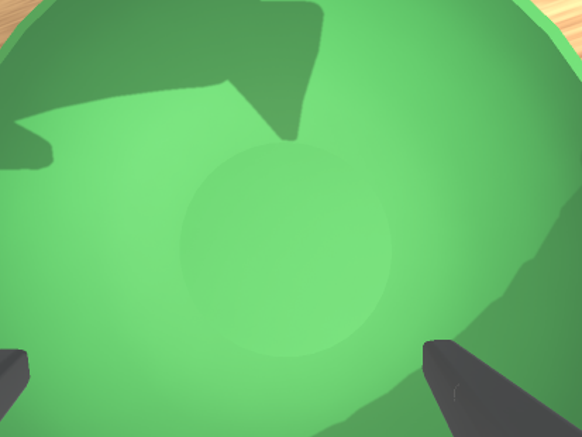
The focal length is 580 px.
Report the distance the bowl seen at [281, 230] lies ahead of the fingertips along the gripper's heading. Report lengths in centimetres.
~10.3cm

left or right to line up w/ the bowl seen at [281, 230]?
Right

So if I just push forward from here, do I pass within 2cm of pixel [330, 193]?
No

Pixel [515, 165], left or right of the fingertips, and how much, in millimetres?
Right 81mm

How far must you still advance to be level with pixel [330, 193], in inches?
~4.1in

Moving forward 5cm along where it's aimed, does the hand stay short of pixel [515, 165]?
Yes

